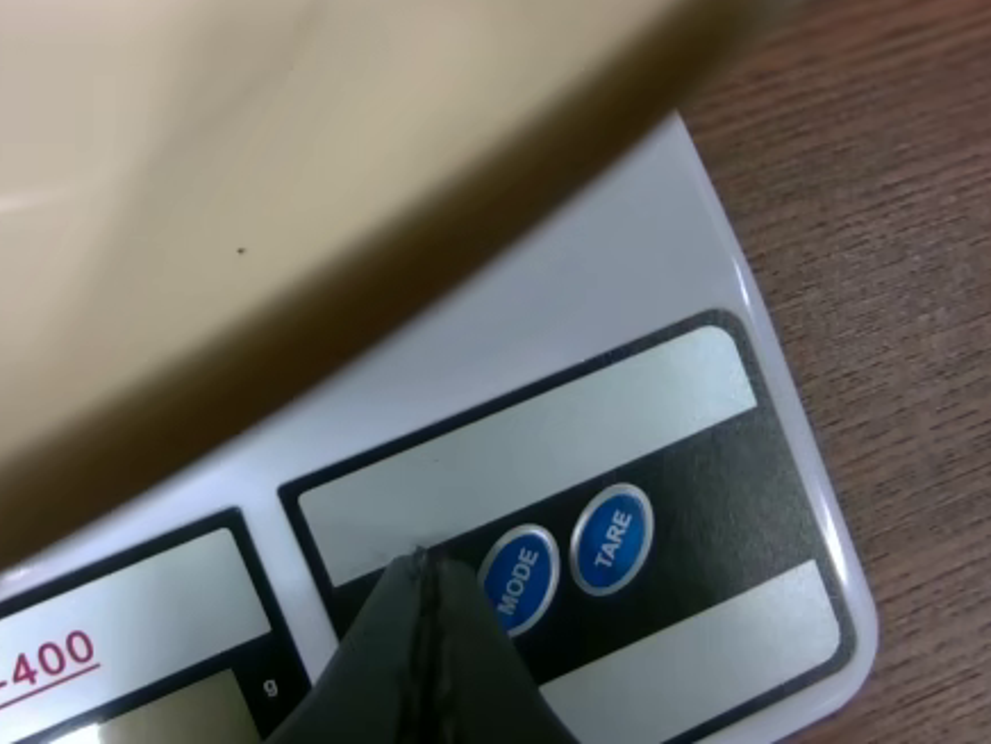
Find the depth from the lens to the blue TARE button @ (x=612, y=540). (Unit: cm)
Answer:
10 cm
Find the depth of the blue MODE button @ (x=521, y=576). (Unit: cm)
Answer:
10 cm
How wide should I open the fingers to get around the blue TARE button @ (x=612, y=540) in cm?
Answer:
1 cm
